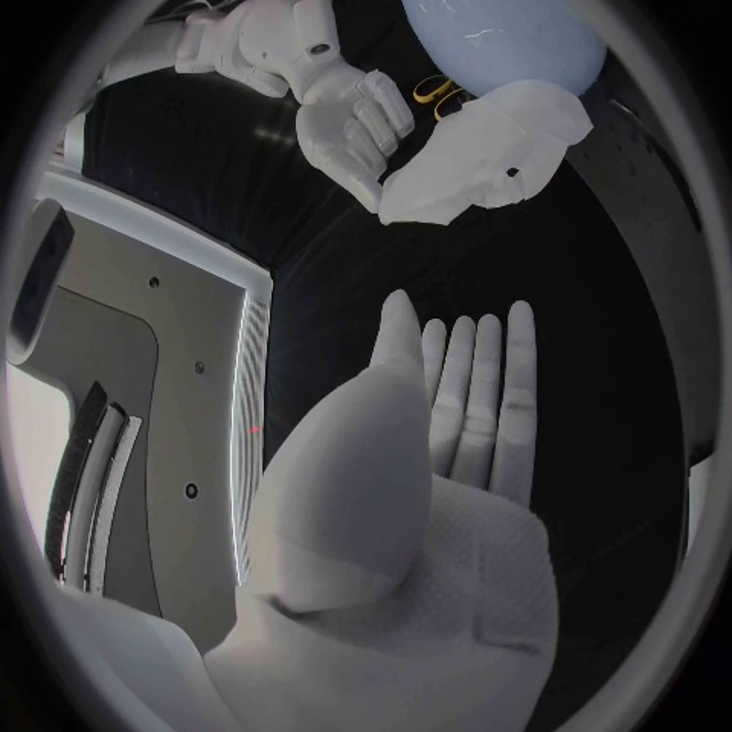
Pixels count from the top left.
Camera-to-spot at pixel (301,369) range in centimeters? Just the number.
108.9
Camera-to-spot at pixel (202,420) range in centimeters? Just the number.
100.4
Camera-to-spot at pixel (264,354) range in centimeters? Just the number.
147.0
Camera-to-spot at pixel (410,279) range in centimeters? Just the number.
70.4
